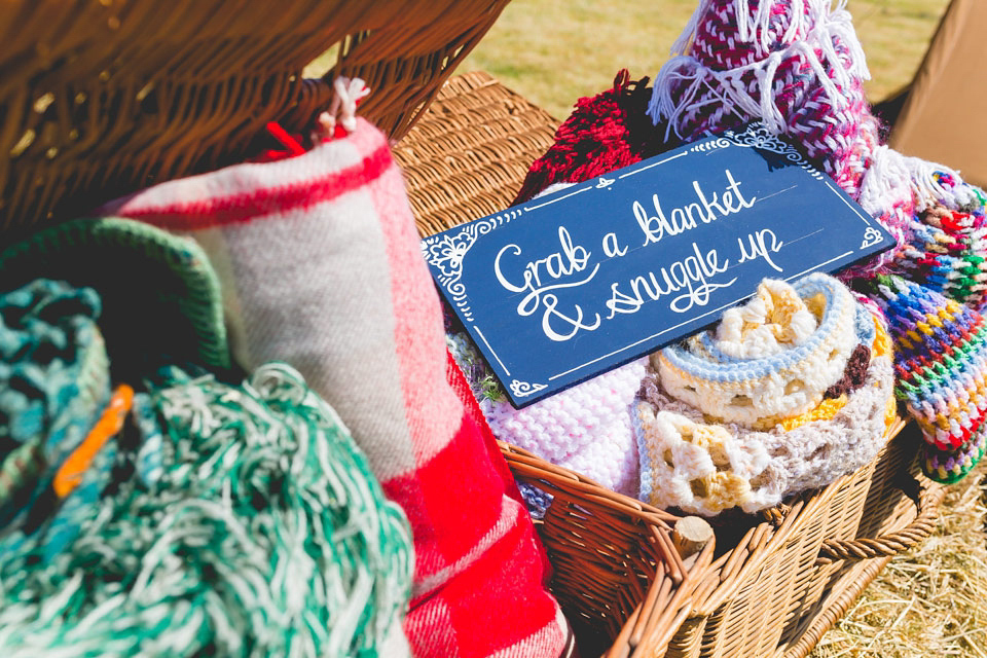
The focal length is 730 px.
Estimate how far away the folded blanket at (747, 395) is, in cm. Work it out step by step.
Opposite edges: (633, 408), (895, 408)
Physical size ≈ 23.7 cm
Size in the image = 895 - 633 = 262 px
Distance from the camera = focal length * physical size / size in the image = 730 * 23.7 / 262 = 66.0 cm
